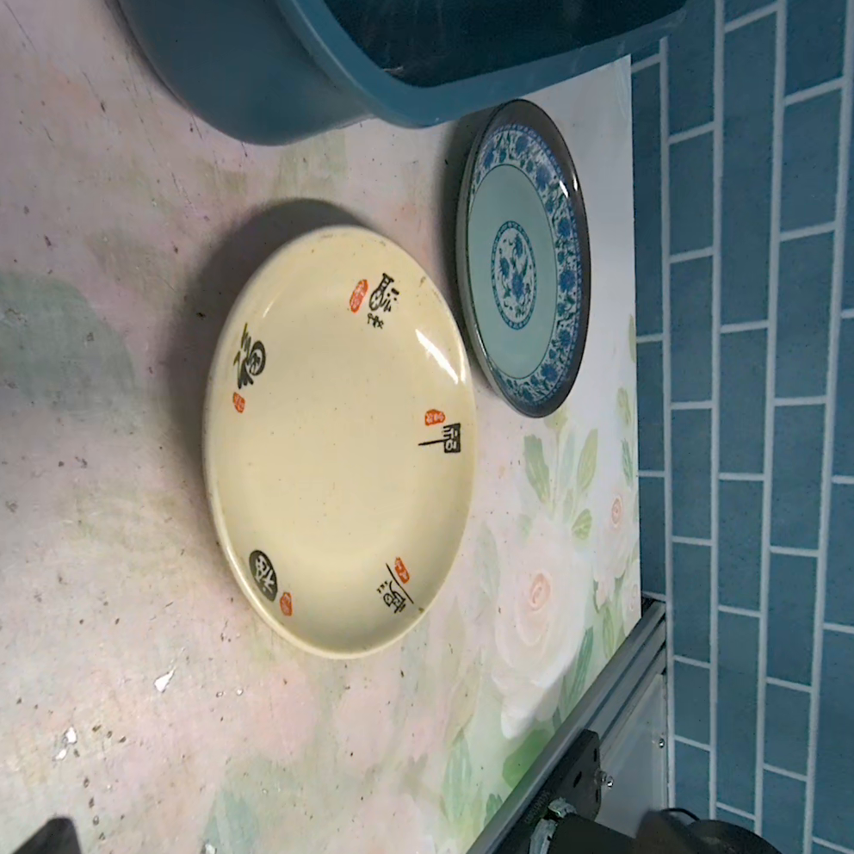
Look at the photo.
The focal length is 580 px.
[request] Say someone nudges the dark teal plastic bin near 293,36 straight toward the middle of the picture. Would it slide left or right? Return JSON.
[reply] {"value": "right"}
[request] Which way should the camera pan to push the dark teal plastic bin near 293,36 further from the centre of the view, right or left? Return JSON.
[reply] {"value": "right"}
